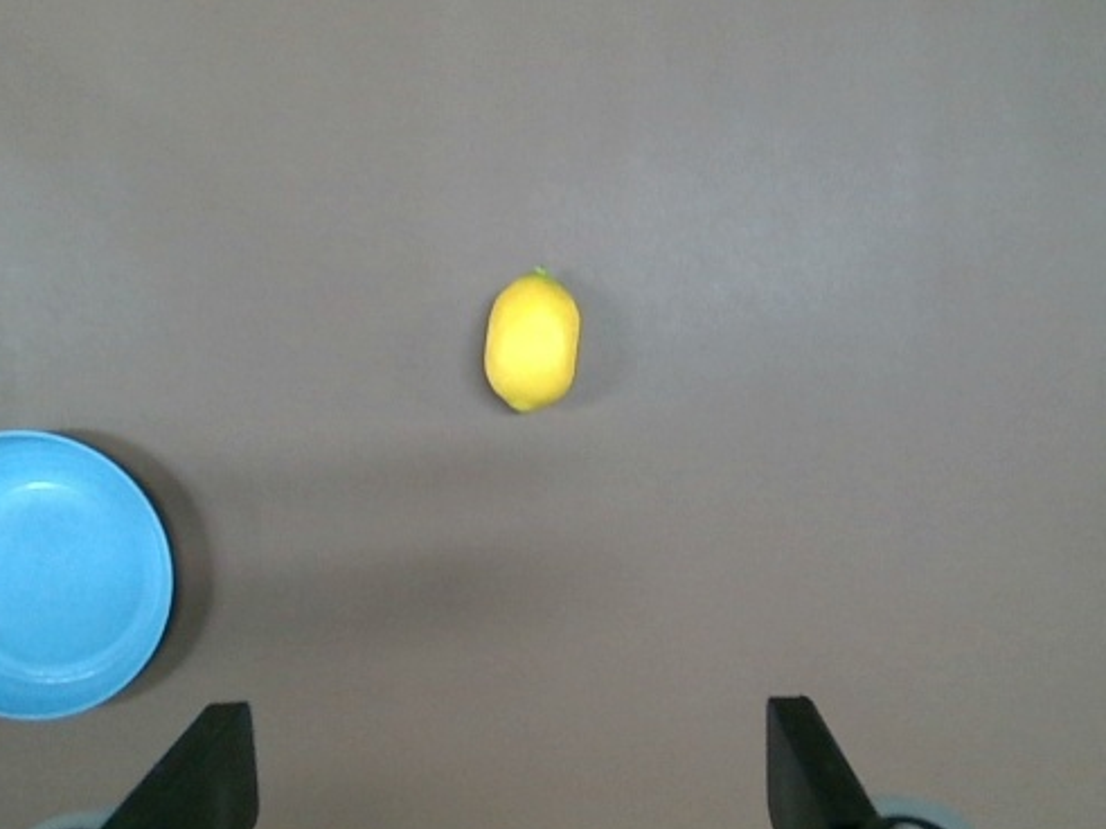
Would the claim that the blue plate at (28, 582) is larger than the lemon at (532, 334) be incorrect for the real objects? no
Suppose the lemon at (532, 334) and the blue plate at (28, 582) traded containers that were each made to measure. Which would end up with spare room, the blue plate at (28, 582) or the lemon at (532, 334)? the lemon
